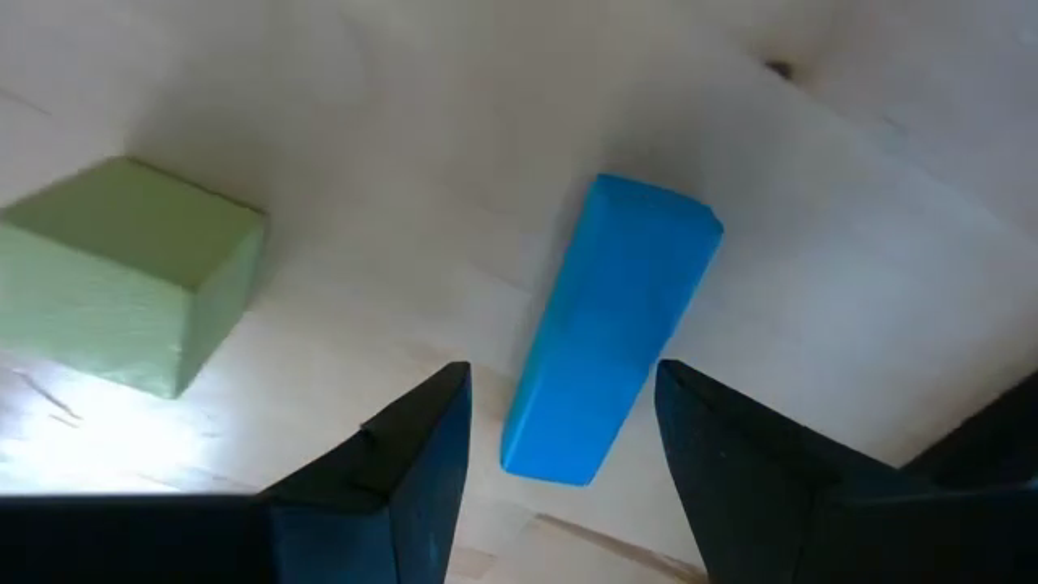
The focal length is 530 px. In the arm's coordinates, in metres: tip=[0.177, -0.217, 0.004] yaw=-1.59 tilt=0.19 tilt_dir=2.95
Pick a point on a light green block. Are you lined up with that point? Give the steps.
Light green block: pixel (132, 278)
Where the gripper would land: (570, 369)
Gap right in the image: about -0.074 m
Gap up in the image: about 0.032 m
Image right, in the arm's axes = (cos(yaw), sin(yaw)) = (cos(-1.59), sin(-1.59)) = (-0.019, -1.000)
Image up, in the arm's axes = (-sin(yaw), cos(yaw)) = (1.000, -0.019)
Move = gap right * image right + gap up * image up = -0.074 * (-0.019, -1.000) + 0.032 * (1.000, -0.019) = (0.033, 0.073) m
Target = tip + move = (0.177, -0.217) + (0.033, 0.073) = (0.210, -0.144) m
Distance to move = sqrt(0.033^2 + 0.073^2) = 0.080 m
Lined up (within 0.02 m)? 0.080 >= 0.02, so no
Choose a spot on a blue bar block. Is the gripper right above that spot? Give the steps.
Blue bar block: pixel (609, 351)
Where the gripper would land: (570, 369)
Gap right in the image: about 0.008 m
Gap up in the image: about 0.005 m
Image right, in the arm's axes = (cos(yaw), sin(yaw)) = (cos(-1.59), sin(-1.59)) = (-0.019, -1.000)
Image up, in the arm's axes = (-sin(yaw), cos(yaw)) = (1.000, -0.019)
Move = gap right * image right + gap up * image up = 0.008 * (-0.019, -1.000) + 0.005 * (1.000, -0.019) = (0.005, -0.008) m
Target = tip + move = (0.177, -0.217) + (0.005, -0.008) = (0.182, -0.225) m
Distance to move = sqrt(0.005^2 + (-0.008)^2) = 0.009 m
Lined up (within 0.02 m)? 0.009 < 0.02, so yes
